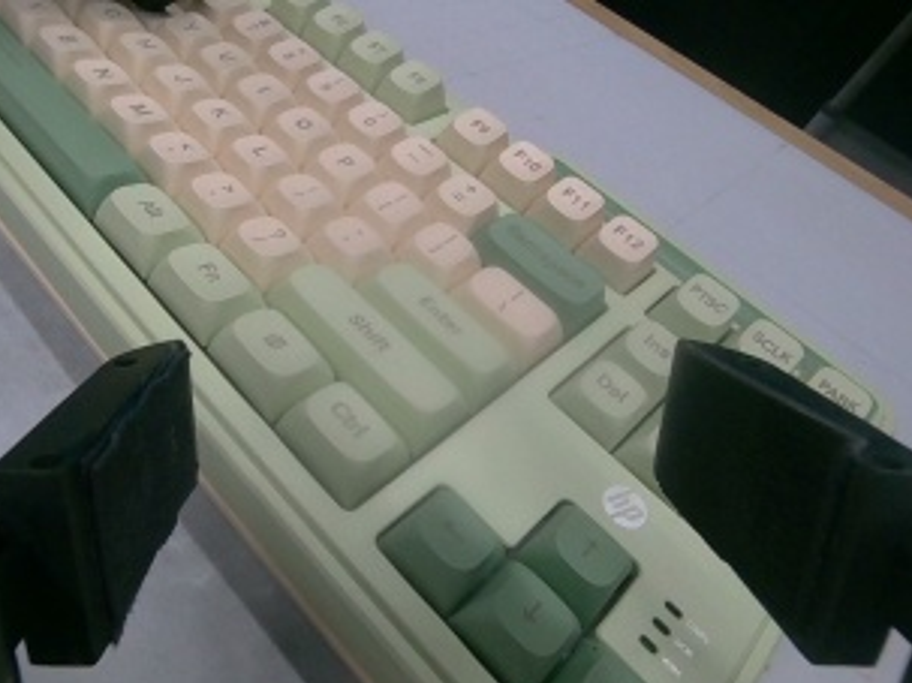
Q1. 0.03 m: is one of the green arrow keys wider than that?
A1. No.

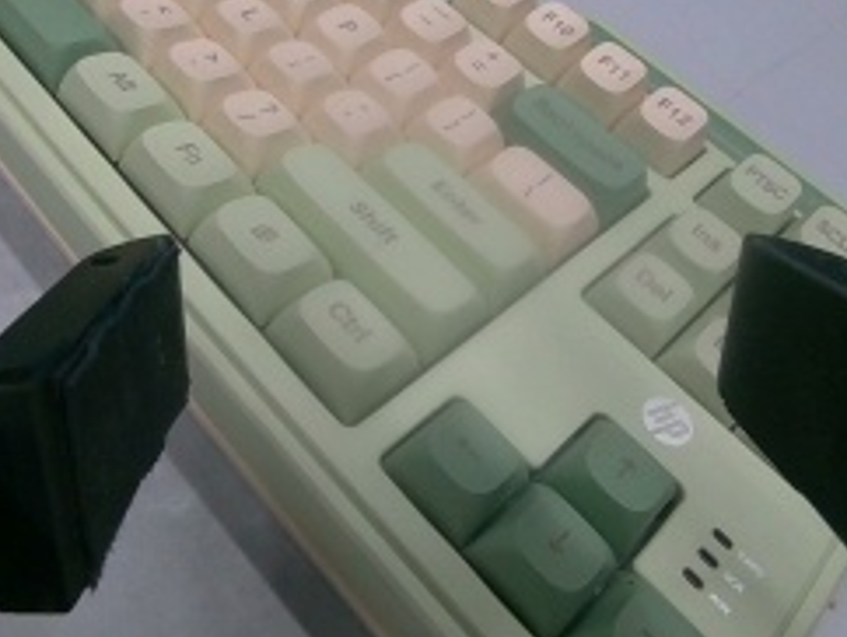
Q2. 0.03 m: is the arrow keys wider than that?
A2. No.

